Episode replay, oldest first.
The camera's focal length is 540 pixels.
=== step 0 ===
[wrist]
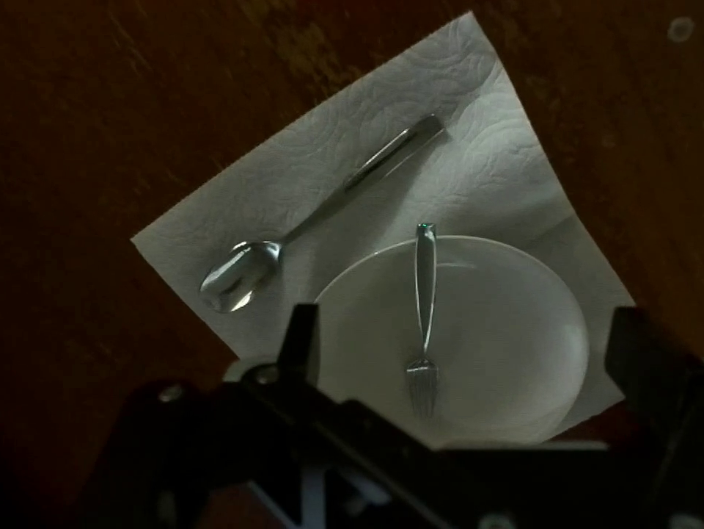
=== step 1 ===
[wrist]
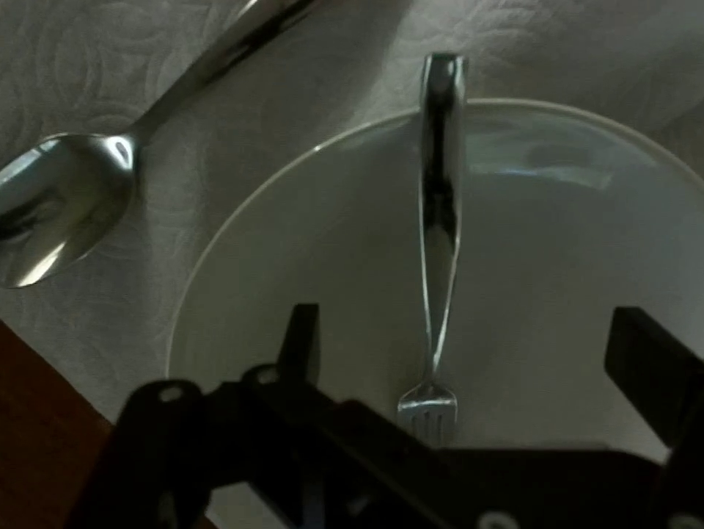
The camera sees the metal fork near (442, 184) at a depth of 7 inches.
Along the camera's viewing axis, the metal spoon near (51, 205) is 7 inches out.
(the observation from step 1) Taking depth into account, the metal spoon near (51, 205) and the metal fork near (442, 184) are 5 inches apart.
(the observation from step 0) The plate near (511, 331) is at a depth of 16 inches.
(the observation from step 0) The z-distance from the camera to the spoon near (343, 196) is 15 inches.
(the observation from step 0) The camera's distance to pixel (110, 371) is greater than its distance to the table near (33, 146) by 3 inches.
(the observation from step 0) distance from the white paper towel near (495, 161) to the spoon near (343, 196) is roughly 4 inches
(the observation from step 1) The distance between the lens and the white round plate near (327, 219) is 7 inches.
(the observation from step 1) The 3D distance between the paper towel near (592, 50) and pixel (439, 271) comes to 3 inches.
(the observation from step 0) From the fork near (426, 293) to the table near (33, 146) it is 11 inches.
